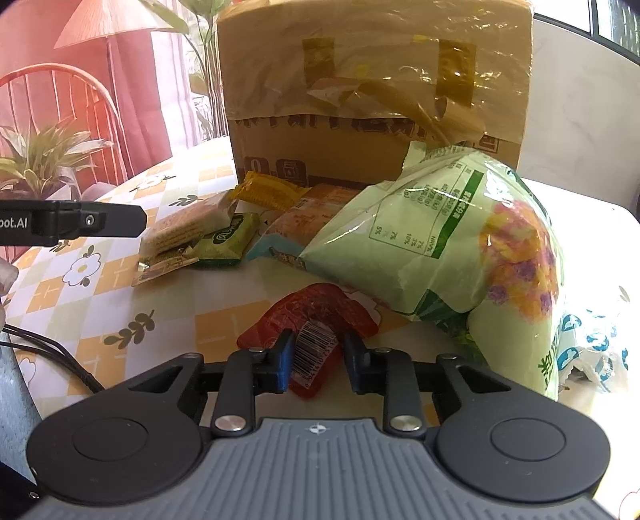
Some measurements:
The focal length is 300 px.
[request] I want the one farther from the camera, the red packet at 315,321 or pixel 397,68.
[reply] pixel 397,68
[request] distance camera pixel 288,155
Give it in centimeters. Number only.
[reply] 27.8
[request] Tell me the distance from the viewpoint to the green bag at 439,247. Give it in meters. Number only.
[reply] 0.120
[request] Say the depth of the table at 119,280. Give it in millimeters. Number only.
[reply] 234
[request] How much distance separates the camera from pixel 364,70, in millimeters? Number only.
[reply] 193
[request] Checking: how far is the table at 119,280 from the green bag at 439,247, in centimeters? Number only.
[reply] 26.4
